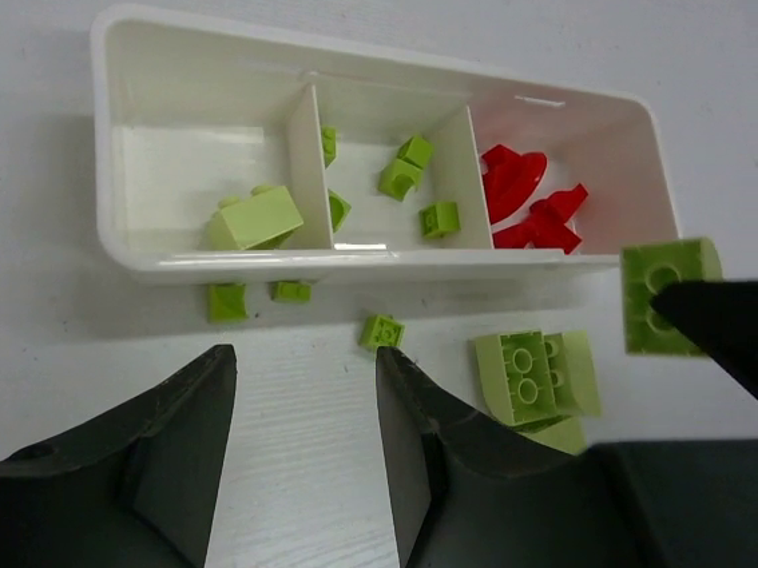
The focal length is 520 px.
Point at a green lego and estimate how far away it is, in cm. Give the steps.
Position in the image: (439, 219)
Endpoints: (420, 222), (457, 217)
Size in pixels = sqrt((457 - 420)^2 + (222 - 217)^2) = 37 px
Real size ≈ 2.0 cm
Depth = focal length * real size / size in pixels = 520 * 2.0 / 37 = 28.1 cm
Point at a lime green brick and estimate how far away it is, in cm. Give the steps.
Position in the image: (227, 306)
Endpoints: (207, 304), (243, 302)
Size in pixels = sqrt((243 - 207)^2 + (304 - 302)^2) = 36 px
Real size ≈ 1.6 cm
Depth = focal length * real size / size in pixels = 520 * 1.6 / 36 = 23.1 cm
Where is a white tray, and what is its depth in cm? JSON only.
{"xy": [213, 106], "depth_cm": 23.5}
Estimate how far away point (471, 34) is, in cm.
33.8
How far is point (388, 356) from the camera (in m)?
0.14
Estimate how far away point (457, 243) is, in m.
0.28
